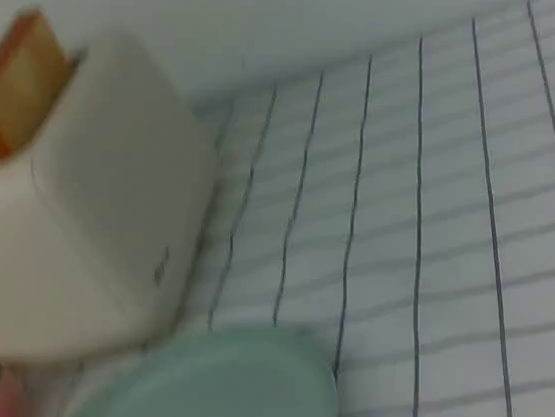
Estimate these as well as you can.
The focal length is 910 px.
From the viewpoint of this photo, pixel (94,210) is 55 cm away.
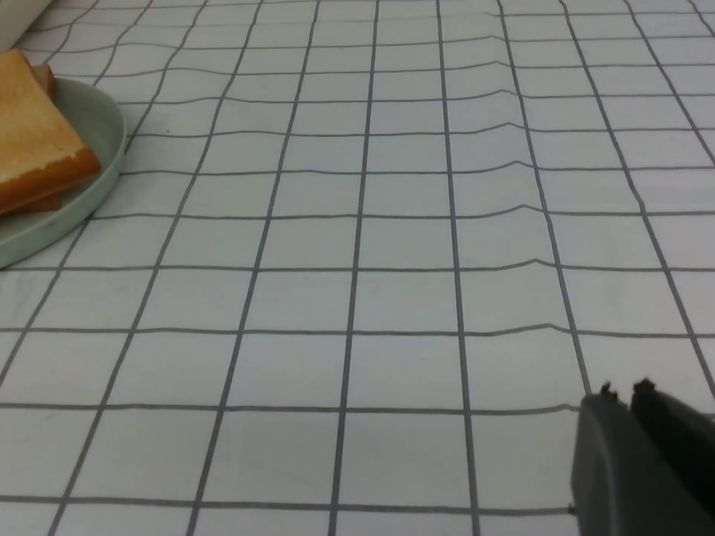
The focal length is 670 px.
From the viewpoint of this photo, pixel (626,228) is 33 cm away.
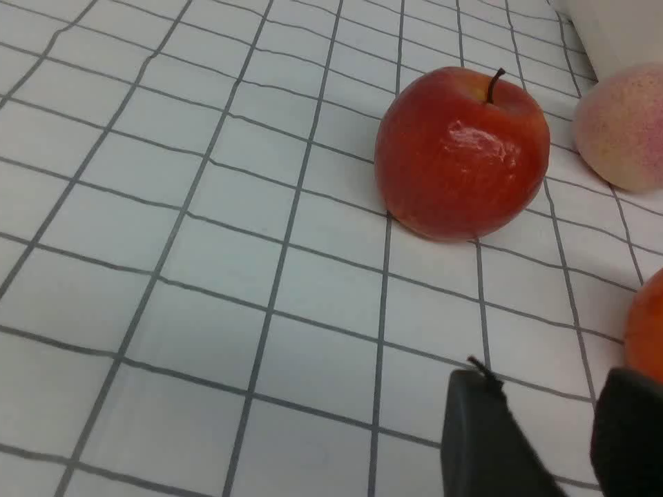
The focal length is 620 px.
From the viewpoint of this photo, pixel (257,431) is 21 cm away.
